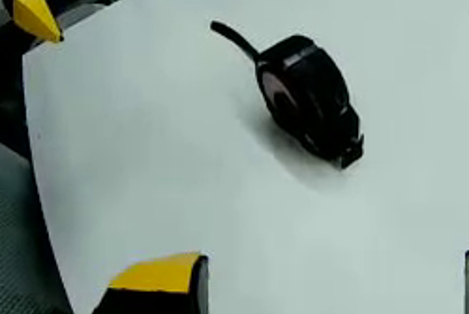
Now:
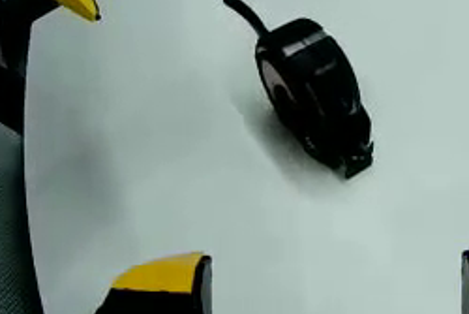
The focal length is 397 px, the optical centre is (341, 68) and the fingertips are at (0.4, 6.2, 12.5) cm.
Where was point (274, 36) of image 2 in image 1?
[274, 52]
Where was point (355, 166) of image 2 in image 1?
[349, 157]
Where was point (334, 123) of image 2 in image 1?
[329, 123]
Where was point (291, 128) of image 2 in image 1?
[289, 131]
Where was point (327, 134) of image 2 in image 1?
[323, 133]
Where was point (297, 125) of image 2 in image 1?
[295, 127]
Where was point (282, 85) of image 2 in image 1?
[284, 92]
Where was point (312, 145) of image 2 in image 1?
[311, 142]
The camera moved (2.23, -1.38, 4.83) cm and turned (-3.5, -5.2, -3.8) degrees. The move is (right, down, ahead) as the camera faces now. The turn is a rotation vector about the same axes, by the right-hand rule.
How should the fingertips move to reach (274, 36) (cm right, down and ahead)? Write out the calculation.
In image 1: (274, 52)
Lens distortion: small
Corrected for the turn = (274, 52) rotated by (3.5, 5.2, 3.8) degrees = (312, 25)
Disparity in x = 312 - 274 = 38 px
Pixels from centre = 312 - 341 = -29 px
Depth = (focal length * move right - pixels from centre * move ahead) / disparity = (397 * 2.23 - (-29) * 4.83) / 38 = (885.31 - (-140.07)) / 38 = 1025.38 / 38 = 27.0 cm
Right of the camera = (x - centre x) * depth / focal length = (274 - 341) * 27.0 / 397 = -4.6 cm
Down from the camera = (y - centre y) * depth / focal length = (36 - 68) * 27.0 / 397 = -2.2 cm
Offset = (right, down, depth) - fingertips = (-4.6, -2.2, 27.0) - (0.4, 6.2, 12.5) = (-5.0, -8.4, 14.5) cm
Is that point where the fingertips would close? no
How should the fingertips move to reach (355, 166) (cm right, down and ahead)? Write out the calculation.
In image 1: (349, 157)
Lens distortion: small
Corrected for the turn = (349, 157) rotated by (3.5, 5.2, 3.8) degrees = (380, 134)
Disparity in y = 134 - 166 = -32 px
Pixels from centre = 134 - 68 = 66 px
Depth = (focal length * move down - pixels from centre * move ahead) / disparity = (397 * (-1.38) - 66 * 4.83) / (-32) = (-547.86 - 318.78) / (-32) = -866.64 / (-32) = 27.1 cm
Right of the camera = (x - centre x) * depth / focal length = (355 - 341) * 27.1 / 397 = 1.0 cm
Down from the camera = (y - centre y) * depth / focal length = (166 - 68) * 27.1 / 397 = 6.7 cm
Offset = (right, down, depth) - fingertips = (1.0, 6.7, 27.1) - (0.4, 6.2, 12.5) = (0.6, 0.5, 14.6) cm
Is that point where the fingertips would close? no
